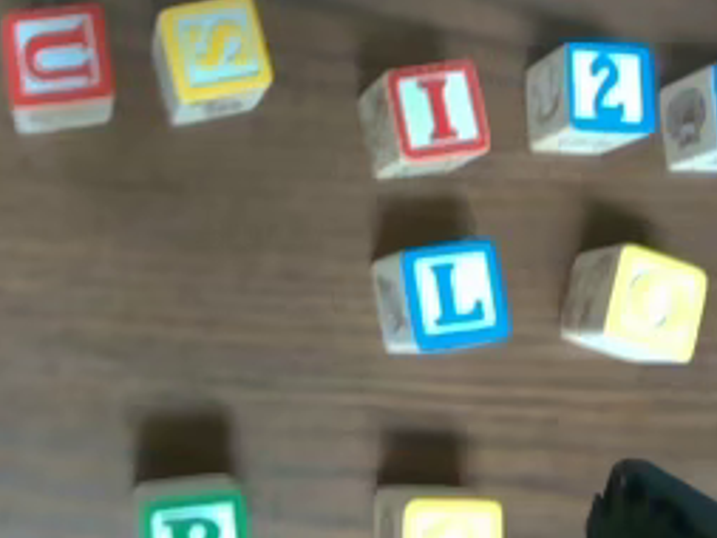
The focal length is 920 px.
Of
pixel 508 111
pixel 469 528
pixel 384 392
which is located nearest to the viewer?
pixel 469 528

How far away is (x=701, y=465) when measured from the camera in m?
0.34

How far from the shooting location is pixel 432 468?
31.1 centimetres

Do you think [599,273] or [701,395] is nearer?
[599,273]

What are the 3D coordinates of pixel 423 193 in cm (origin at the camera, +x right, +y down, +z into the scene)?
(2.1, -2.6, 32.0)

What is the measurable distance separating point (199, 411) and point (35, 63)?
0.390 ft

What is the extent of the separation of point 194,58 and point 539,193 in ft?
0.43

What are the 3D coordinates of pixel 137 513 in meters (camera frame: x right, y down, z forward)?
(-0.062, 0.068, 0.254)

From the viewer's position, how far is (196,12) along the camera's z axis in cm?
27.2

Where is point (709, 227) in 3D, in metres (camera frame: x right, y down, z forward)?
(0.122, -0.016, 0.350)

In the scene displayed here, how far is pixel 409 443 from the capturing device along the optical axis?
1.015ft

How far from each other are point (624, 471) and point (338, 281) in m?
0.21

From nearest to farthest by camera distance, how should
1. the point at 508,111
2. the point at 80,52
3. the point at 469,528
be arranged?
1. the point at 80,52
2. the point at 469,528
3. the point at 508,111

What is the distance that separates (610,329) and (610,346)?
1.7 centimetres

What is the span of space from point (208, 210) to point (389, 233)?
0.202ft

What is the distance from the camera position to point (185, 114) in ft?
0.93

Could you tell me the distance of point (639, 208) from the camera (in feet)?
1.12

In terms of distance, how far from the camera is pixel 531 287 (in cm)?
32.8

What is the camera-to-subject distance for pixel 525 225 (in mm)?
329

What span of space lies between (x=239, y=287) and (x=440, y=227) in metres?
0.07

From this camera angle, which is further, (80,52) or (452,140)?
(452,140)

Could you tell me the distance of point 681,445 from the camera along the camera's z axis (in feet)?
1.11

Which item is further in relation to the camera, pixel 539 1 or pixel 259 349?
pixel 539 1
